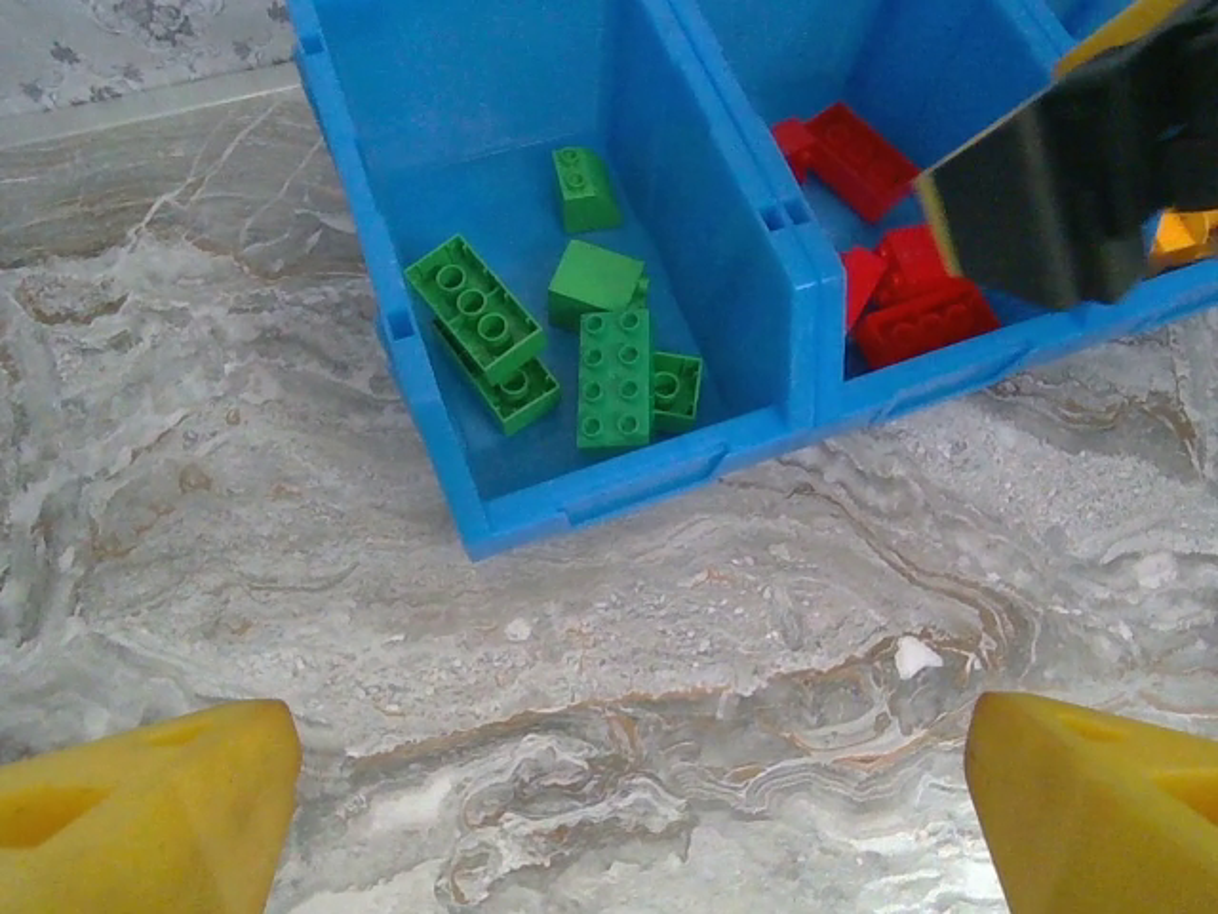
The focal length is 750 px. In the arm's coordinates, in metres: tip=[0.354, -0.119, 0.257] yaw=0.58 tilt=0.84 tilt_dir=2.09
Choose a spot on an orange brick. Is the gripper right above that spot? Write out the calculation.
Orange brick: pixel (1180, 235)
Spot straight below the gripper: (591, 760)
Error right in the picture ≈ 0.304 m
Error up in the picture ≈ 0.255 m
Picture right, in the arm's axes = (cos(yaw), sin(yaw)) = (cos(0.58), sin(0.58)) = (0.836, 0.548)
Picture up, in the arm's axes = (-sin(yaw), cos(yaw)) = (-0.548, 0.836)
Move = error right · picture right + error up · picture up = 0.304 · (0.836, 0.548) + 0.255 · (-0.548, 0.836) = (0.114, 0.380) m
Goal = tip + move = (0.354, -0.119) + (0.114, 0.380) = (0.468, 0.261) m
Length of the move = √(0.114² + 0.380²) = 0.397 m
Lined up (within 0.02 m)? 0.397 ≥ 0.02, so no
